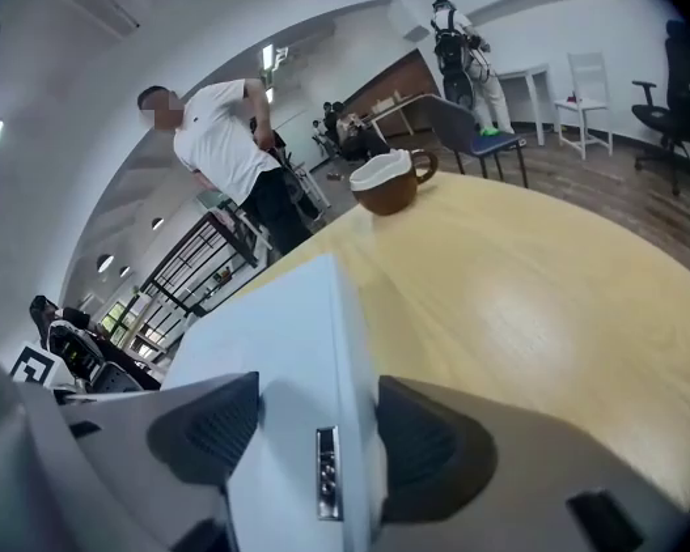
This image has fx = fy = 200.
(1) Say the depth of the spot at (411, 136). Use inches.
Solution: Approximately 147.9 in.
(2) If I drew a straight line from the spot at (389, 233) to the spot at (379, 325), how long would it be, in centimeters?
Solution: Approximately 13.7 cm.
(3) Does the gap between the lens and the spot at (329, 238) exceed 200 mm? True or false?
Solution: True.
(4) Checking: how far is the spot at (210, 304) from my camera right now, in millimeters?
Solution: Approximately 2464 mm.
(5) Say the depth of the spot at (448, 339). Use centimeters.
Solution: Approximately 14.1 cm.
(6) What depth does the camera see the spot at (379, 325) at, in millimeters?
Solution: Approximately 184 mm.
